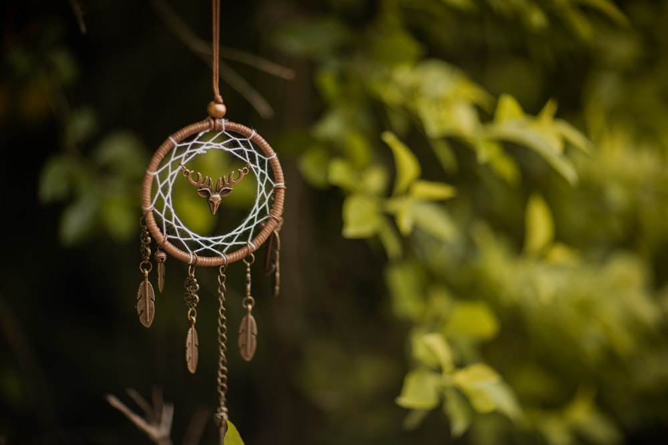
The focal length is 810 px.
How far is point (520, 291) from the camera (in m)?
0.60
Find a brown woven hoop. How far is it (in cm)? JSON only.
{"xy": [268, 221], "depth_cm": 40.1}
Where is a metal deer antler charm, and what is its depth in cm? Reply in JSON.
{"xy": [219, 186], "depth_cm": 39.7}
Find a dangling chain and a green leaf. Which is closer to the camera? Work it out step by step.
Dangling chain: at (222, 353), depth: about 40.4 cm
Green leaf: at (535, 145), depth: about 47.4 cm
Comparison: 40.4 < 47.4
Closer: dangling chain
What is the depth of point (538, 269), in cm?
57.9
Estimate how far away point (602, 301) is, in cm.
63.3
